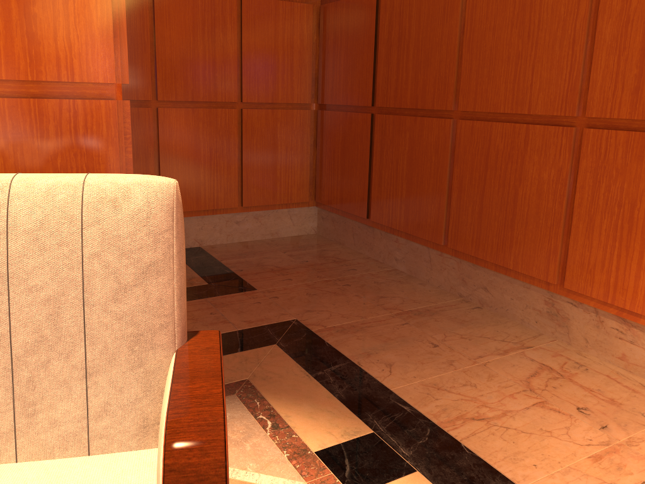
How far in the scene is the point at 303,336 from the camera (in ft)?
8.96

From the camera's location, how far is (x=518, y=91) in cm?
279

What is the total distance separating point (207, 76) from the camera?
13.2 ft

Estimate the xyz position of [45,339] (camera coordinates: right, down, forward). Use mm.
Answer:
(-587, 254, 1180)

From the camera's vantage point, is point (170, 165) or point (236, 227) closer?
point (170, 165)

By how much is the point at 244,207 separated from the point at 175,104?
0.94 m

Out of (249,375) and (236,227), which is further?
(236,227)

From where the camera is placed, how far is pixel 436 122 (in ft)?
10.9

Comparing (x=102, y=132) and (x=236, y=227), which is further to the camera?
(x=236, y=227)

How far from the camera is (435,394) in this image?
7.31ft

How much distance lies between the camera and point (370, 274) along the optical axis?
373cm

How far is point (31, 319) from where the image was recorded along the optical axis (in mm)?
1171

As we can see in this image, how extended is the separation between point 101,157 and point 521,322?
227cm

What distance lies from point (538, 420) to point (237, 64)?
10.2 feet

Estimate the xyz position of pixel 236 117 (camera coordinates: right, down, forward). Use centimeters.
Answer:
(-64, -77, 419)

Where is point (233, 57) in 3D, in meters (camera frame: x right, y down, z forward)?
(-0.65, -1.19, 4.08)

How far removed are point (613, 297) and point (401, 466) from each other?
129cm

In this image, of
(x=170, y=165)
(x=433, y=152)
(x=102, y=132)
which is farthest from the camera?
(x=170, y=165)

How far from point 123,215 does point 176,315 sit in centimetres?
26

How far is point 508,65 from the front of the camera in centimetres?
283

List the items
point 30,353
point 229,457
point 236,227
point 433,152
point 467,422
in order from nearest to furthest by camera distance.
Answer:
point 30,353
point 229,457
point 467,422
point 433,152
point 236,227

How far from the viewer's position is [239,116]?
4223mm

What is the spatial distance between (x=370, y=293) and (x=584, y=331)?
1.20m
